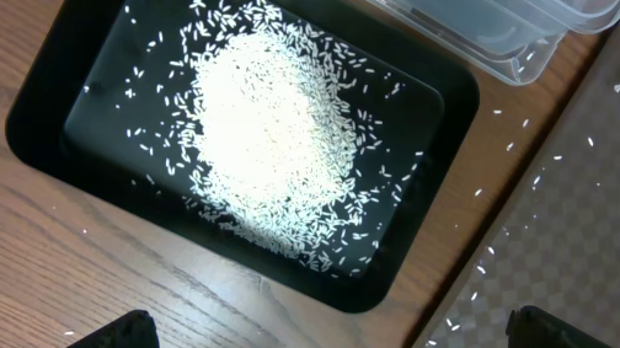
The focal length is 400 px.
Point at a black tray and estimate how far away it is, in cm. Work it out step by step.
Position in the image: (65, 122)
Edges: (57, 21), (433, 197)
Apparent span = sqrt((433 - 57)^2 + (197 - 21)^2) = 415 px
True span ≈ 27.9 cm
Depth = focal length * true span / apparent span = 400 * 27.9 / 415 = 26.9 cm
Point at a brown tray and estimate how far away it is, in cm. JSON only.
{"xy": [591, 253], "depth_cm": 32.1}
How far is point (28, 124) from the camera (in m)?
0.263
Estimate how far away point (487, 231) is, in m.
0.315
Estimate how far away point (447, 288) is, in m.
0.316
